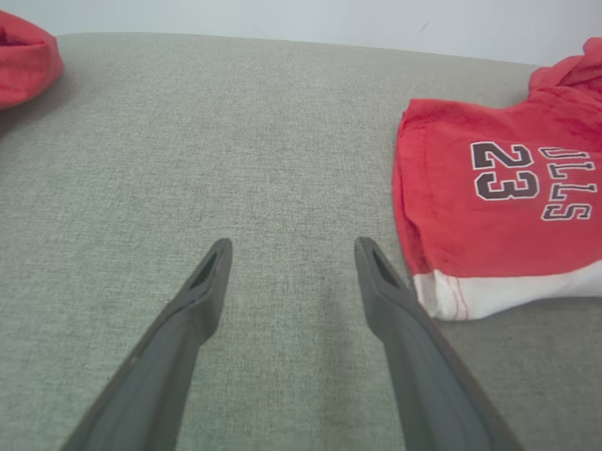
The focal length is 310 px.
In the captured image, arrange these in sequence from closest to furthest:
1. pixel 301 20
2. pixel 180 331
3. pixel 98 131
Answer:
pixel 180 331 < pixel 98 131 < pixel 301 20

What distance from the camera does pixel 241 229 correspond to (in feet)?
0.52

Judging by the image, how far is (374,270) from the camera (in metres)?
0.09

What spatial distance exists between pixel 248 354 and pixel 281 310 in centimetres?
2.4

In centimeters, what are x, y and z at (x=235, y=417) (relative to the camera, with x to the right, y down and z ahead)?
(-2.5, 7.5, 11.2)

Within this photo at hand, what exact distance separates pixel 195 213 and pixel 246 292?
54 mm

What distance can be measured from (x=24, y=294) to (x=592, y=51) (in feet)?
1.31

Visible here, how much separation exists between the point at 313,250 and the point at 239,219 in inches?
1.68

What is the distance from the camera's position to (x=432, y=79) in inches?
11.72

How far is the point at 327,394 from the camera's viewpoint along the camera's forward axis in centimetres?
12.0

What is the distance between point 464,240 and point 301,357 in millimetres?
106

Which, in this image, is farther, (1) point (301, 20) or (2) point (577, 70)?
(1) point (301, 20)

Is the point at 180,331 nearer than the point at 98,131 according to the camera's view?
Yes

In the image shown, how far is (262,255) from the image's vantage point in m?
0.15

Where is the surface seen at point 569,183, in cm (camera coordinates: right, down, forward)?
(15.0, -2.3, 16.9)

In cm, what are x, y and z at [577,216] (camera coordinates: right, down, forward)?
(15.2, -0.5, 16.6)

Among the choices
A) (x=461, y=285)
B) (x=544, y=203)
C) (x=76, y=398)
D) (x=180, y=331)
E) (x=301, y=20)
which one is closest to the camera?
(x=180, y=331)

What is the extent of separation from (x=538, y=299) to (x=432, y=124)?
0.12 metres

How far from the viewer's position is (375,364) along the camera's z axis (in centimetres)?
12.8

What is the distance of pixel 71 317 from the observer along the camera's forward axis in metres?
0.12

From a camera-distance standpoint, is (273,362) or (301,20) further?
(301,20)

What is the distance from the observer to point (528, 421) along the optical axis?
0.397 feet

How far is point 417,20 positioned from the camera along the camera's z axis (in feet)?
1.80
